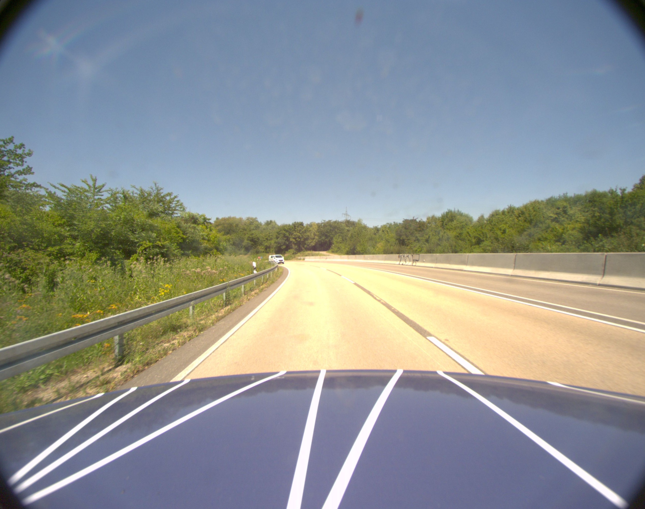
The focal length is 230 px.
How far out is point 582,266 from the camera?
864 centimetres

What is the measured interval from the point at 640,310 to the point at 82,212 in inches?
877

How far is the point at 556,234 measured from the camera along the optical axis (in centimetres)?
2879

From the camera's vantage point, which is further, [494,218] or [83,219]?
[494,218]

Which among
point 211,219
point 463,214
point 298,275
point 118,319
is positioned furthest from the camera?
point 463,214

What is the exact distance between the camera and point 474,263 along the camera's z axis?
14.4 meters

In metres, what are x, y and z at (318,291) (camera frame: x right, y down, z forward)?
(-0.22, 1.56, 10.32)

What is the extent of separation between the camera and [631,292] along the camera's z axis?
281 inches

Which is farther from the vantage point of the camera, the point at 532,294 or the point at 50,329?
the point at 532,294

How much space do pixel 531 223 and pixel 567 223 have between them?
3.70 metres

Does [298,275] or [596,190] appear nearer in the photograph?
[298,275]

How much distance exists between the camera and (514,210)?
4561 cm

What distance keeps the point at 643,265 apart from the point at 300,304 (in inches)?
426

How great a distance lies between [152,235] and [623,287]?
2204 cm

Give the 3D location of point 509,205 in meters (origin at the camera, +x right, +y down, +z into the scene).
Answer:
(38.20, -10.61, 46.57)

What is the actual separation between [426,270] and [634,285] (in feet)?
34.5

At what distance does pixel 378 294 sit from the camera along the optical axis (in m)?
8.82

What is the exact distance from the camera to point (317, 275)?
1804 cm

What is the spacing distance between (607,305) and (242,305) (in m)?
10.5

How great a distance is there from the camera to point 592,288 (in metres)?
8.11

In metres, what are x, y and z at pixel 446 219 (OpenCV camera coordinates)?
(30.69, -9.42, 56.49)

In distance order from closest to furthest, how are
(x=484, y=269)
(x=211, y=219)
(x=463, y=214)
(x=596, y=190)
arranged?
(x=484, y=269), (x=211, y=219), (x=596, y=190), (x=463, y=214)

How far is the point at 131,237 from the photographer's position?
13837mm
